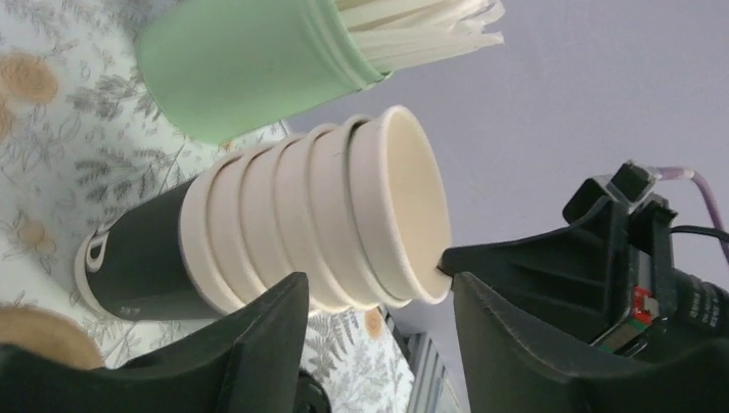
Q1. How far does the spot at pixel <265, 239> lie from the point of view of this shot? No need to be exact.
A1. Roughly 182 mm from the viewpoint.

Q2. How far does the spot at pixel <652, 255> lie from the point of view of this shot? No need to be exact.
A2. Roughly 210 mm from the viewpoint.

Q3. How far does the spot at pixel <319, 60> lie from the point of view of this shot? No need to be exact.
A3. Roughly 279 mm from the viewpoint.

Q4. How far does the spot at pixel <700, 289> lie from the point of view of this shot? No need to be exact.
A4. Roughly 210 mm from the viewpoint.

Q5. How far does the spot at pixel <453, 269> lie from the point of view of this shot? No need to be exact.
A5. Roughly 213 mm from the viewpoint.

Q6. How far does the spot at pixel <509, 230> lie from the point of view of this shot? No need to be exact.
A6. Roughly 539 mm from the viewpoint.

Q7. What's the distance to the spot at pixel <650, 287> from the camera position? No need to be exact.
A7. Maybe 194 mm.

